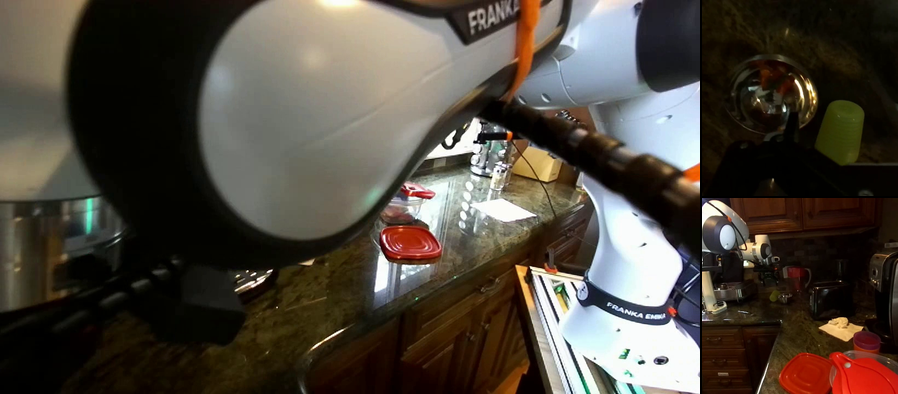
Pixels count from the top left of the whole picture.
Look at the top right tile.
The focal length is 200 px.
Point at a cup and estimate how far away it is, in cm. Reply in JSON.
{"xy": [841, 131], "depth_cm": 29.0}
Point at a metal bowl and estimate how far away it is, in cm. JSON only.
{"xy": [772, 95], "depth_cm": 28.8}
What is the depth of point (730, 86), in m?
0.272
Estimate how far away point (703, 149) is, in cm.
39.5
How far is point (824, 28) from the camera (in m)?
0.267
